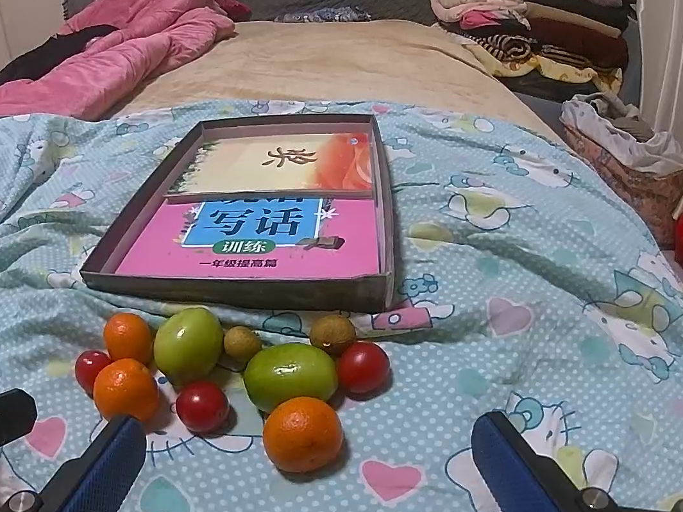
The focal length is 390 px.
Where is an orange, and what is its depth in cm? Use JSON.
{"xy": [302, 432], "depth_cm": 18.3}
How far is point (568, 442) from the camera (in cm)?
18.7
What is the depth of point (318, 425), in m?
0.184
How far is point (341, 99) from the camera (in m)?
0.583
